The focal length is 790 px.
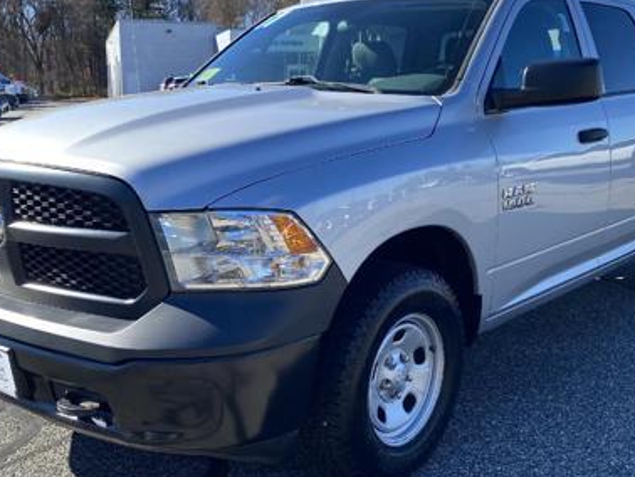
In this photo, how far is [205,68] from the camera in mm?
4456

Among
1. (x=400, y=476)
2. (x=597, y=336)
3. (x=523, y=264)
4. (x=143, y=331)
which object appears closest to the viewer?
(x=143, y=331)

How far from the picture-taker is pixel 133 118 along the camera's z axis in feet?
9.84

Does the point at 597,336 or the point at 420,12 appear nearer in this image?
the point at 420,12

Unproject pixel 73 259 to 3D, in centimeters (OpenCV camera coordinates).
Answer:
(-79, 7, 261)

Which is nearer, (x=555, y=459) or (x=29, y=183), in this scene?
(x=29, y=183)

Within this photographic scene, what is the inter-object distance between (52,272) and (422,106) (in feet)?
4.89

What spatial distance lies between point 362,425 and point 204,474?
816 millimetres

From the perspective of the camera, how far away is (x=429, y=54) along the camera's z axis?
3.52 m

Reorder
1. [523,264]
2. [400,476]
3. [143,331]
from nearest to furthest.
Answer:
[143,331] < [400,476] < [523,264]

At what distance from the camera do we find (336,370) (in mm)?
2638

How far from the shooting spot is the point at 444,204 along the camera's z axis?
2987 mm

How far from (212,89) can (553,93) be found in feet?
5.13

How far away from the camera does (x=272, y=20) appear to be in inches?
178

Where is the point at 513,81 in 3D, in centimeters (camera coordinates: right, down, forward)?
(88, -71, 353)

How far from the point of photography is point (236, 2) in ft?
230

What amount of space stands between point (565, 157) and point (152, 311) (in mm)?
2165

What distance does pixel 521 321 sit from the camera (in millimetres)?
5007

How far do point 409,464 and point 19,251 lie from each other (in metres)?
1.61

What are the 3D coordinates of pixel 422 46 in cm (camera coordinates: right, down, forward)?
(48, -87, 358)

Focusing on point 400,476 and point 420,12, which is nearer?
point 400,476

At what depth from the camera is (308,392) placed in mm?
2563

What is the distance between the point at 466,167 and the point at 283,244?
3.23 ft
